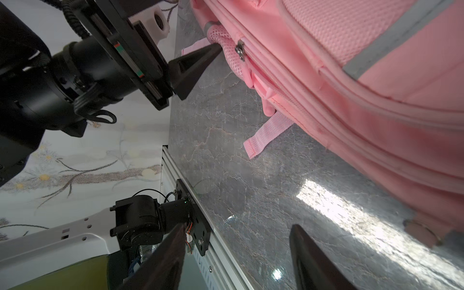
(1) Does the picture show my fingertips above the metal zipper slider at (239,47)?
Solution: no
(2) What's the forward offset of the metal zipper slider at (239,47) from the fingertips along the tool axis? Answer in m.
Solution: roughly 0.113 m
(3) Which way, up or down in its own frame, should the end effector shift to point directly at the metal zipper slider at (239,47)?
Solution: up
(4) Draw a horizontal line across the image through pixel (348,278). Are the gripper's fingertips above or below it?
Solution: above
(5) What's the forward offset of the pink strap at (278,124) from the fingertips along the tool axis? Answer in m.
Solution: roughly 0.118 m
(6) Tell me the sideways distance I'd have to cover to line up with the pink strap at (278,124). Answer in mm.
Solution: 51 mm to the right
